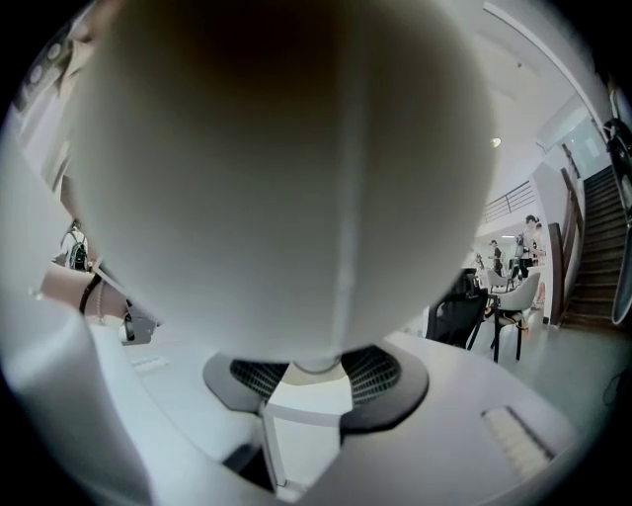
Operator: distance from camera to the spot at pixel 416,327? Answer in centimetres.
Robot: Its depth is about 165.3 cm.
